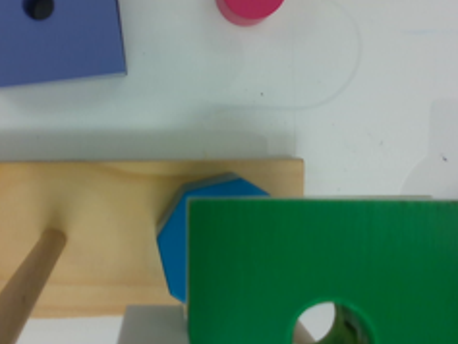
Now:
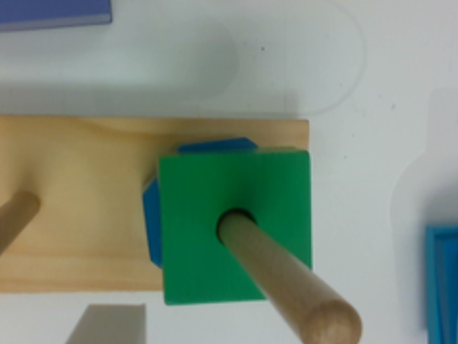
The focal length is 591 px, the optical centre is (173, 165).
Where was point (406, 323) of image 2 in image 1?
hidden
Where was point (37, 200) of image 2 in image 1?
[64, 236]
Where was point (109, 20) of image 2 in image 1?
[124, 74]
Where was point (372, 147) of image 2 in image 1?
[362, 180]
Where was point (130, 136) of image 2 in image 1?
[144, 177]
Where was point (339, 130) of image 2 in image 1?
[332, 165]
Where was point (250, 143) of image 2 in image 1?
[250, 186]
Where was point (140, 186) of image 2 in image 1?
[153, 221]
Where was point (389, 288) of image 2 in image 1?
hidden
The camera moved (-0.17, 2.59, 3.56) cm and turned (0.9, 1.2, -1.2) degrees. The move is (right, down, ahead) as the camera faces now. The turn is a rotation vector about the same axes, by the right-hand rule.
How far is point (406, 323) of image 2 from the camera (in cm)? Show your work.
In image 1: hidden, so can't triangulate
Depth ≈ 32.6 cm
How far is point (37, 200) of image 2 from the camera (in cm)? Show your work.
In image 1: (64, 236)
Lens distortion: small
Corrected for the turn = (64, 236) rotated by (-0.9, -1.2, 1.2) degrees = (49, 243)
Shift in y = 243 - 200 = 43 px
Pixels from centre = 243 - 165 = 78 px
Depth = (focal length × move down - pixels from centre × move ahead) / shift = (591 × 2.59 - 78 × 3.56) / 43 = (1530.69 - 277.68) / 43 = 1253.01 / 43 = 29.1 cm
